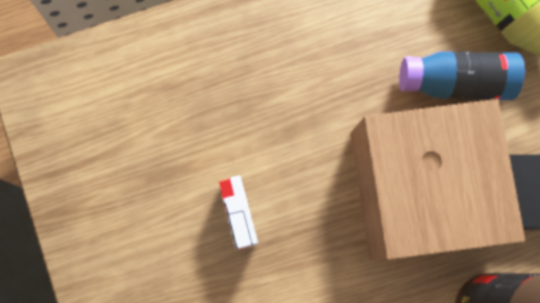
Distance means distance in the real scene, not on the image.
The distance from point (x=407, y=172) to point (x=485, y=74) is 12.1 centimetres.
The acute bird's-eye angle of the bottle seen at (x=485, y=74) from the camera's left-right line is 1 degree.
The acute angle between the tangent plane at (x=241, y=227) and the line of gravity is 90 degrees.
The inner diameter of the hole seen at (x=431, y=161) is 1.7 centimetres.
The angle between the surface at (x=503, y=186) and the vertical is 90 degrees.
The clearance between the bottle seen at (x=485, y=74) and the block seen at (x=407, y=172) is 1.2 centimetres.
